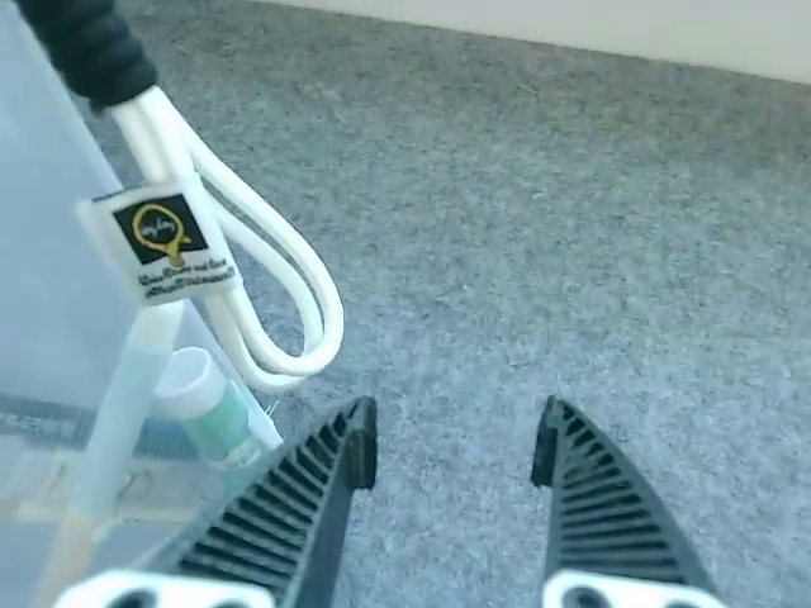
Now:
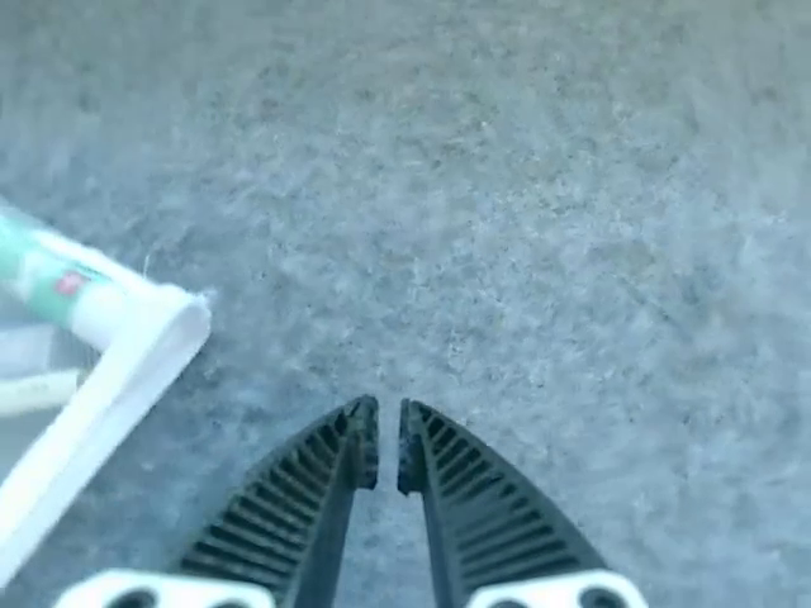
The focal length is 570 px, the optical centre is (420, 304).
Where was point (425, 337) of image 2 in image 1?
[405, 462]
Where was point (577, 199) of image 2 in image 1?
[530, 358]
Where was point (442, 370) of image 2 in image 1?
[416, 491]
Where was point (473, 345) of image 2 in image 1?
[441, 472]
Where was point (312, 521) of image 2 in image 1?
on the gripper
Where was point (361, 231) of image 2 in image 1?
[363, 366]
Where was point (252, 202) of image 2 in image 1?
[279, 332]
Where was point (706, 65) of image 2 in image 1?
[639, 255]
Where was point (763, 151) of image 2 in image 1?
[673, 334]
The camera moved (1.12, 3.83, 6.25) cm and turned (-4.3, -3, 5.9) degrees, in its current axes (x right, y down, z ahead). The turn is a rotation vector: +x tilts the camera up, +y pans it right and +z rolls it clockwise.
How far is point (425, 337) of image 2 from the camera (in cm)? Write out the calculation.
In image 1: (405, 462)
Lens distortion: small
Without the rotation = (405, 462) rotated by (4.3, 3, -5.9) degrees = (449, 416)
Shift in y = 416 - 337 = 79 px
Pixels from centre = 416 - 304 = 112 px
Depth = (focal length * move down - pixels from centre * move ahead) / shift = (570 * 3.83 - 112 * 6.25) / 79 = (2183.1 - 700) / 79 = 1483.1 / 79 = 18.8 cm
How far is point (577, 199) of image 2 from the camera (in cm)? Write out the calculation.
In image 1: (530, 358)
Lens distortion: small
Without the rotation = (530, 358) rotated by (4.3, 3, -5.9) degrees = (564, 302)
Shift in y = 302 - 199 = 103 px
Pixels from centre = 302 - 304 = -2 px
Depth = (focal length * move down - pixels from centre * move ahead) / shift = (570 * 3.83 - (-2) * 6.25) / 103 = (2183.1 - (-12.5)) / 103 = 2195.6 / 103 = 21.3 cm
